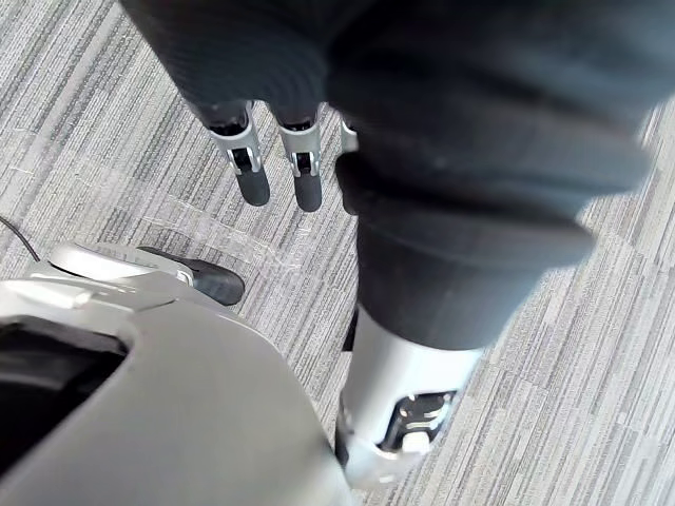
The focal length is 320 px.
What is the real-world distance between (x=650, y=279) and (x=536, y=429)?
56.0cm

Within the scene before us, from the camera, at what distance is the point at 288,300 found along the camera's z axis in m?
0.60

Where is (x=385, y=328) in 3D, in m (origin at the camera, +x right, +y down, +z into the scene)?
(0.008, 0.013, 0.066)

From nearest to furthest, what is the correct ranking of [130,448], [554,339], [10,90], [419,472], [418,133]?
[418,133] → [130,448] → [10,90] → [419,472] → [554,339]

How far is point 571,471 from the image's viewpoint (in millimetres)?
875

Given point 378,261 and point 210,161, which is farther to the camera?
point 210,161

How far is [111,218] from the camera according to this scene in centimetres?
50.6

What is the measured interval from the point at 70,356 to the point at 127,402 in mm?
28

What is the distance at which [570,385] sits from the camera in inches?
33.17

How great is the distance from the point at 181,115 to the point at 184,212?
0.16 m

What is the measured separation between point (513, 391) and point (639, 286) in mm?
515

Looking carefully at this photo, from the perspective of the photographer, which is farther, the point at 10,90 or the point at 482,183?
the point at 10,90

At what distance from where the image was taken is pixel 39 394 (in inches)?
3.19

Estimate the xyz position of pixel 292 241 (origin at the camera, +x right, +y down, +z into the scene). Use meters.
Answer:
(-0.102, -0.041, 0.594)

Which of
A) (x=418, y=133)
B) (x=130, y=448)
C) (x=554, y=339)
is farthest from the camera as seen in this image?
(x=554, y=339)

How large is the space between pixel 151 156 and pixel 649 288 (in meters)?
1.29

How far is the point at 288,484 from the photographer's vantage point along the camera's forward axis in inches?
3.53

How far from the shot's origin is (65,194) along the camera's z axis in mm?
488

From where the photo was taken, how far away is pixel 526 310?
77.4 centimetres

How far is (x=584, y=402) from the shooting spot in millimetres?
868

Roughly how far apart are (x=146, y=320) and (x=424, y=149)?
0.389 ft

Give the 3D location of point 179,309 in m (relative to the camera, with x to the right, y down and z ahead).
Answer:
(-0.071, 0.019, 0.135)

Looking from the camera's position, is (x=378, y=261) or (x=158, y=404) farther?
(x=158, y=404)
